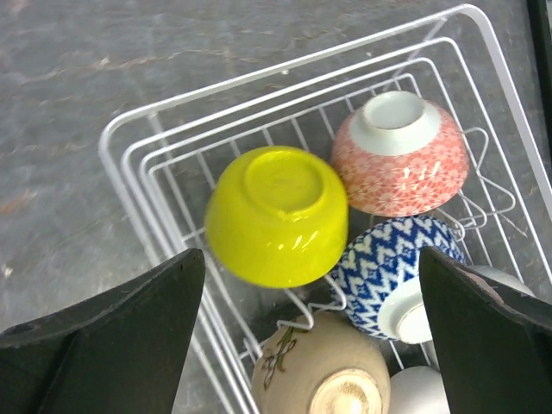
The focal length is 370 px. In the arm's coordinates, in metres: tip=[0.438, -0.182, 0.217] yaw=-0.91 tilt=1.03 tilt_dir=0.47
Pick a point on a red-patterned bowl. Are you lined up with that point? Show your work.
Red-patterned bowl: at (398, 151)
Going straight down, the gripper lands at: (264, 253)
Offset right in the picture ≈ 0.093 m
Offset up in the picture ≈ 0.072 m
Picture right, in the arm's axes = (cos(yaw), sin(yaw)) = (cos(-0.91), sin(-0.91)) = (0.614, -0.790)
Picture up, in the arm's axes = (-sin(yaw), cos(yaw)) = (0.790, 0.614)
Move = offset right × picture right + offset up × picture up = 0.093 × (0.614, -0.790) + 0.072 × (0.790, 0.614) = (0.114, -0.029) m
New position = tip + move = (0.438, -0.182) + (0.114, -0.029) = (0.552, -0.211) m
Distance to move = √(0.114² + (-0.029)²) = 0.118 m
Lined up (within 0.02 m)? 0.118 ≥ 0.02, so no
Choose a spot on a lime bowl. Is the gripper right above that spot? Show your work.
Lime bowl: at (277, 217)
Going straight down, the gripper lands at: (264, 253)
Offset right in the picture ≈ 0.006 m
Offset up in the picture ≈ 0.023 m
Picture right, in the arm's axes = (cos(yaw), sin(yaw)) = (cos(-0.91), sin(-0.91)) = (0.614, -0.790)
Picture up, in the arm's axes = (-sin(yaw), cos(yaw)) = (0.790, 0.614)
Move = offset right × picture right + offset up × picture up = 0.006 × (0.614, -0.790) + 0.023 × (0.790, 0.614) = (0.022, 0.009) m
New position = tip + move = (0.438, -0.182) + (0.022, 0.009) = (0.460, -0.173) m
Distance to move = √(0.022² + 0.009²) = 0.024 m
Lined up (within 0.02 m)? 0.024 ≥ 0.02, so no
